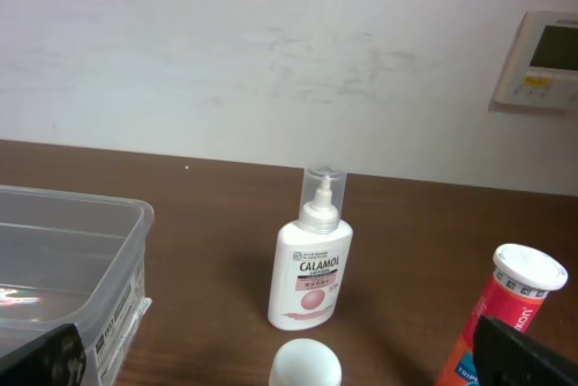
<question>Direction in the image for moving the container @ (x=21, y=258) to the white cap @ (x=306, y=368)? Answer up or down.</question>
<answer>down</answer>
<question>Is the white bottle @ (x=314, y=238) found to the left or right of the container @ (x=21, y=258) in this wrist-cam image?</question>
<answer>right</answer>
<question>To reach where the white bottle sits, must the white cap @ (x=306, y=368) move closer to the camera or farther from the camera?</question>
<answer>farther</answer>
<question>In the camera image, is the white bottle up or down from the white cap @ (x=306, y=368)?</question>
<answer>up</answer>
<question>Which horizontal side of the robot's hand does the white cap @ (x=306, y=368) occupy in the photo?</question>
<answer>right</answer>
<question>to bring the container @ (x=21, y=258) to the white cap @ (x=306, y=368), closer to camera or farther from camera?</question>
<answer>closer</answer>
